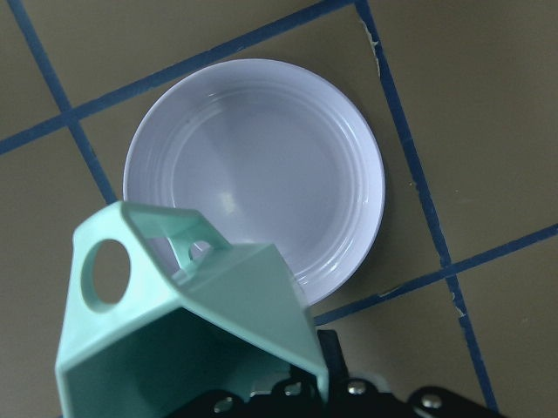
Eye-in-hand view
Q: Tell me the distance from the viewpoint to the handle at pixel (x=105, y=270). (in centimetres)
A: 34.9 centimeters.
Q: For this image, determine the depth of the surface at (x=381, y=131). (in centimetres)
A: 32.7 centimeters.
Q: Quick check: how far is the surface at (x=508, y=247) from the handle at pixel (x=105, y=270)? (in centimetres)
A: 35.1 centimeters.
